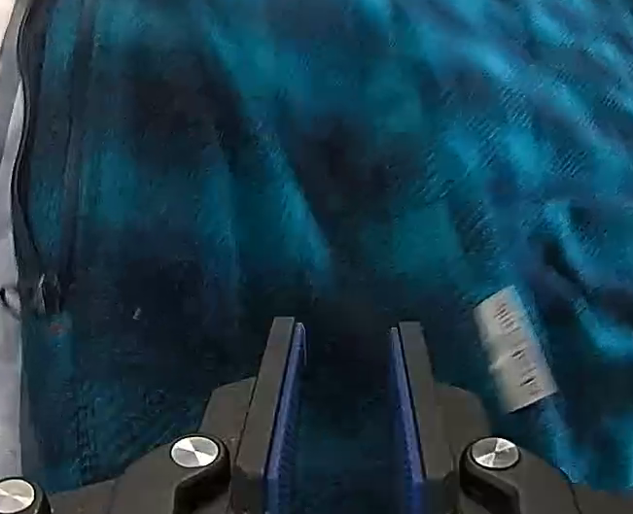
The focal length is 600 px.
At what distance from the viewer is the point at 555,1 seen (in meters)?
0.356

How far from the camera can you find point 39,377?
12.8cm

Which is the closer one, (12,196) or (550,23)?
(12,196)

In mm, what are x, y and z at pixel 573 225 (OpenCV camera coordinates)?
(112, -12, 247)

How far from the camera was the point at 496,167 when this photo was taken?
0.803 feet

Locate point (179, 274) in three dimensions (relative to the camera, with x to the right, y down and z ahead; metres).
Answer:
(-0.034, 0.005, 0.146)

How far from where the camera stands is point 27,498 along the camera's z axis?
0.234 ft

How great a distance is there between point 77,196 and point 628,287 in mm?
225

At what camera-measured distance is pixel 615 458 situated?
193mm

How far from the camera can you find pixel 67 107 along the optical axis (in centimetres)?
15.4

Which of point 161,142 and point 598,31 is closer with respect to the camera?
point 161,142

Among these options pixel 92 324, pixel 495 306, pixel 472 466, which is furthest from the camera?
pixel 495 306

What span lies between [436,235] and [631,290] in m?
0.118

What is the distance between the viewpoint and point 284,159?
0.175 m

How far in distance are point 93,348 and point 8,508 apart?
0.205ft

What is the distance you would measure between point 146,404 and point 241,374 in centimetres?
2.6

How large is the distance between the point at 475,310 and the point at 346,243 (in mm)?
45

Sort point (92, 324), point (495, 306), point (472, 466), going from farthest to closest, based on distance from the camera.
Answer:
point (495, 306)
point (92, 324)
point (472, 466)

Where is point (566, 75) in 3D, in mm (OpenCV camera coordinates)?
(143, -102, 313)

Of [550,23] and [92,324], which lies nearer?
[92,324]

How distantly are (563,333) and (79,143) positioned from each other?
180mm

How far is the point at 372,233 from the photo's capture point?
18.1cm

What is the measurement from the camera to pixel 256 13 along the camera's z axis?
0.644 ft
